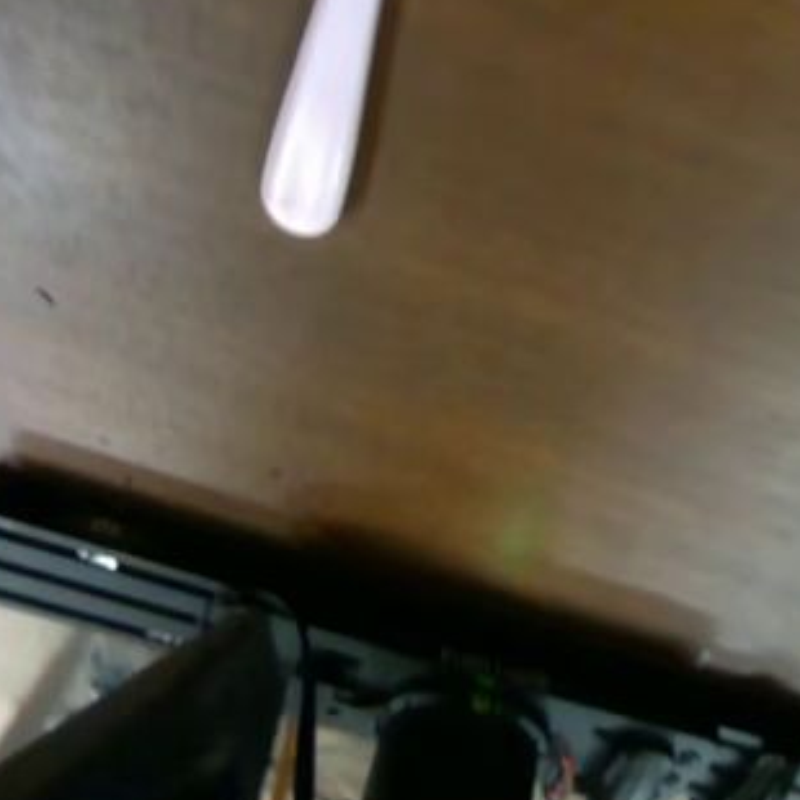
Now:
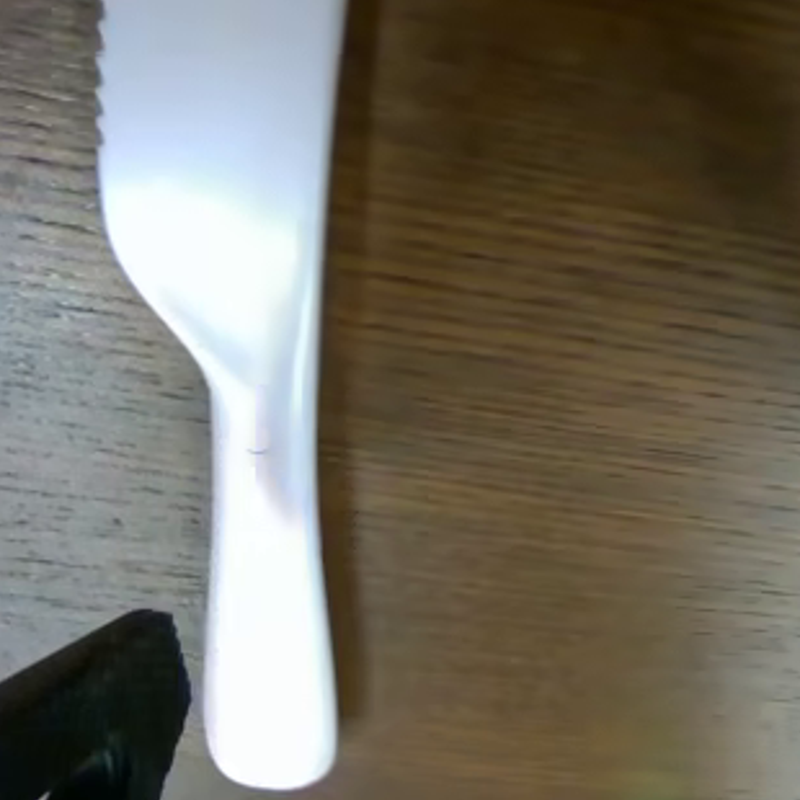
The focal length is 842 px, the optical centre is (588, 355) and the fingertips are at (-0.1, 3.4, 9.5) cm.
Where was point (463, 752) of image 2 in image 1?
[418, 247]
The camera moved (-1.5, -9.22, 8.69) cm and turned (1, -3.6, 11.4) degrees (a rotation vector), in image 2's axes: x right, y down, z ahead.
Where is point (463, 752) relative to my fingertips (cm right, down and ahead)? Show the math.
In image 1: (418, 247)
Lens distortion: small
Corrected for the turn = (418, 247) rotated by (-1, 3.6, -11.4) degrees = (456, 293)
Disparity in y = 293 - 752 = -459 px
Pixels from centre = 293 - 355 = -62 px
Depth = (focal length · move down - pixels from centre · move ahead) / disparity = (842 · (-9.22) - (-62) · 8.69) / (-459) = (-7763.24 - (-538.78)) / (-459) = -7224.46 / (-459) = 15.7 cm
Right of the camera = (x - centre x) · depth / focal length = (463 - 588) · 15.7 / 842 = -2.3 cm
Down from the camera = (y - centre y) · depth / focal length = (752 - 355) · 15.7 / 842 = 7.4 cm
Offset = (right, down, depth) - fingertips = (-2.3, 7.4, 15.7) - (-0.1, 3.4, 9.5) = (-2.2, 4.0, 6.2) cm
Is that point where the fingertips would close? no
